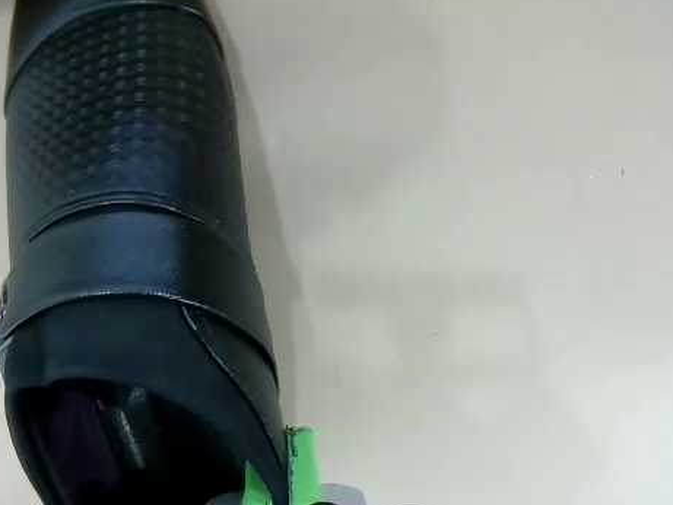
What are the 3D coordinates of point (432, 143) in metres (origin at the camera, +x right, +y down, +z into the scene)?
(0.037, -0.041, 0.196)

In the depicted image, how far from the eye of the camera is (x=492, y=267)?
20.4 centimetres

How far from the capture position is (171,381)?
10.3 cm

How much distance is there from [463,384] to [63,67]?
0.188 metres

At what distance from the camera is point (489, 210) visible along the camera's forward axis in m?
0.201

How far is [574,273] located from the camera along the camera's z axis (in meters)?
0.206

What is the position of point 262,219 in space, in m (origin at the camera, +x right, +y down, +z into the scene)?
(-0.028, -0.012, 0.199)

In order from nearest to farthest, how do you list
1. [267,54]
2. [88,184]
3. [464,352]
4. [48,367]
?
1. [48,367]
2. [88,184]
3. [267,54]
4. [464,352]

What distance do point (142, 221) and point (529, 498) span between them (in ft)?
0.698

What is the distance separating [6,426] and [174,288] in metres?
0.178

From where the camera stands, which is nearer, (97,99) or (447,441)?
(97,99)

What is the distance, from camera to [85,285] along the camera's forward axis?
0.106 metres

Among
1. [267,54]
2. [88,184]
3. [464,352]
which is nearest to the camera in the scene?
[88,184]

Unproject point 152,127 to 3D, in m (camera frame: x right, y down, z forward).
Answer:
(-0.047, -0.033, 0.130)

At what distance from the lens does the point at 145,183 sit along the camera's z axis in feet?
0.403

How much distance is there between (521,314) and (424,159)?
0.243 ft

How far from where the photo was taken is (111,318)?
0.344 ft

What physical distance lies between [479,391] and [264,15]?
173mm

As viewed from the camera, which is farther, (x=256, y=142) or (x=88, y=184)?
(x=256, y=142)

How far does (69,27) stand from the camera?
140 millimetres

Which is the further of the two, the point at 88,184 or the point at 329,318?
the point at 329,318

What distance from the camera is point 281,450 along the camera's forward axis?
0.109 m

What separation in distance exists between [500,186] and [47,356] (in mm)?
167
